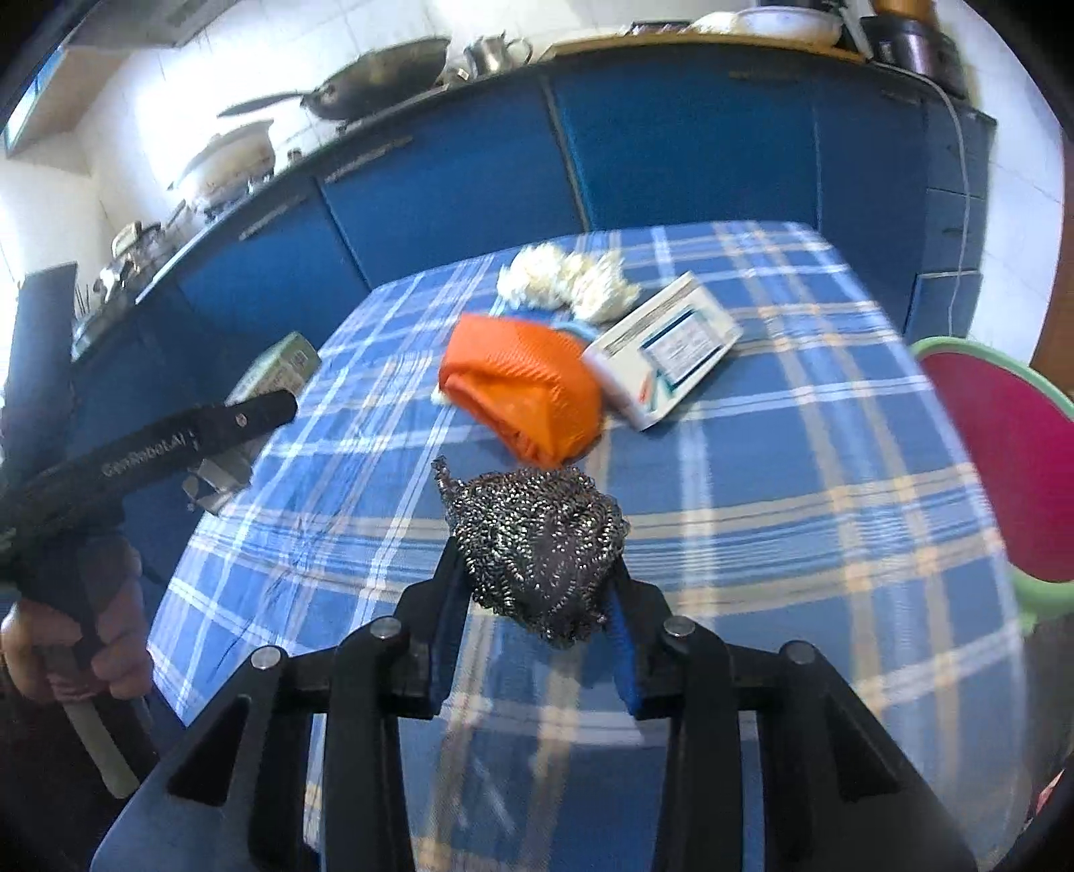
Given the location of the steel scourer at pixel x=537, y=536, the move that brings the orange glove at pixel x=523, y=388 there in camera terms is 0.5 cm to the right, 4.8 cm down and 9.5 cm back.
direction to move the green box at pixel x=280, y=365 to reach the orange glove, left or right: right
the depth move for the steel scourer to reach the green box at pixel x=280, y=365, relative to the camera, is farther
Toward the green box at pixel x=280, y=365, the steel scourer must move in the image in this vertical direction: up.
